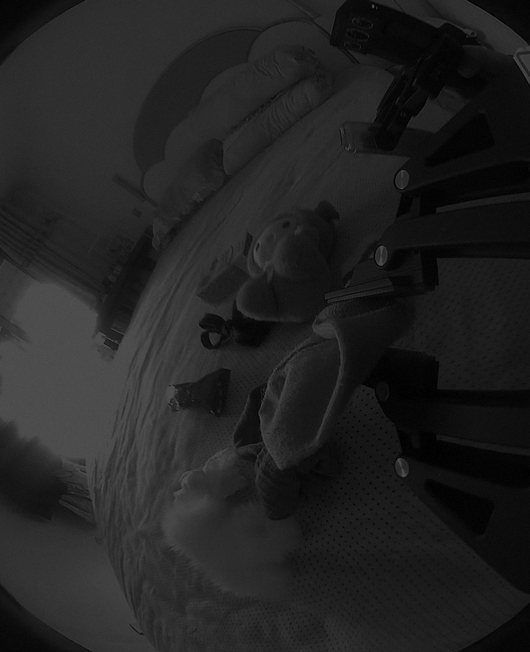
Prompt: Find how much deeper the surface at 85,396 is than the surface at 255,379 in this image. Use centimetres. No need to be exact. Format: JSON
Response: {"estimate_cm": 175}

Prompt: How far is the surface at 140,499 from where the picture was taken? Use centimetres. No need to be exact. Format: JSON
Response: {"estimate_cm": 29}

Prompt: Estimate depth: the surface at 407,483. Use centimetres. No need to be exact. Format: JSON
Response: {"estimate_cm": 6}

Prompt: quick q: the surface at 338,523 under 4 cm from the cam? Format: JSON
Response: {"estimate": false}

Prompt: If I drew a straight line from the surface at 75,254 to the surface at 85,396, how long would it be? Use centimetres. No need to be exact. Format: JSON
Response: {"estimate_cm": 141}

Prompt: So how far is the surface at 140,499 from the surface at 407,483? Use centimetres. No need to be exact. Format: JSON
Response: {"estimate_cm": 40}

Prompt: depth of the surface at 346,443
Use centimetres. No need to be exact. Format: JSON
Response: {"estimate_cm": 13}

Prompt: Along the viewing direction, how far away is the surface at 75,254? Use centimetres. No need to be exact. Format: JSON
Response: {"estimate_cm": 192}

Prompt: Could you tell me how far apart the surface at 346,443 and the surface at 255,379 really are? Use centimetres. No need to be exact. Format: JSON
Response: {"estimate_cm": 11}

